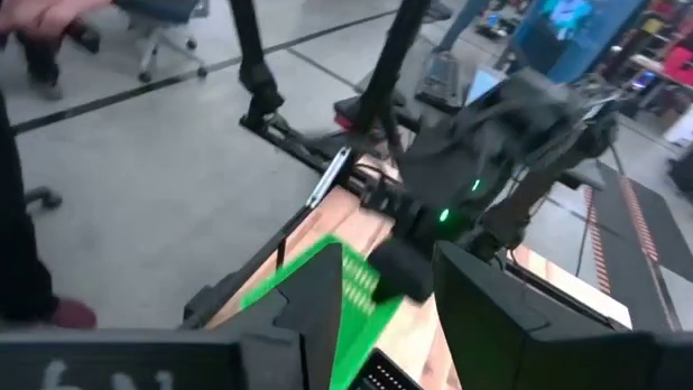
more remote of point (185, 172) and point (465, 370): point (185, 172)
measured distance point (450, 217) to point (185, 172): 6.1 ft
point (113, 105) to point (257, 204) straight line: 3.5 ft
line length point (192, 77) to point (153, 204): 3.9 ft
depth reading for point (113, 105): 7.0 ft
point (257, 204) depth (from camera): 6.3 ft
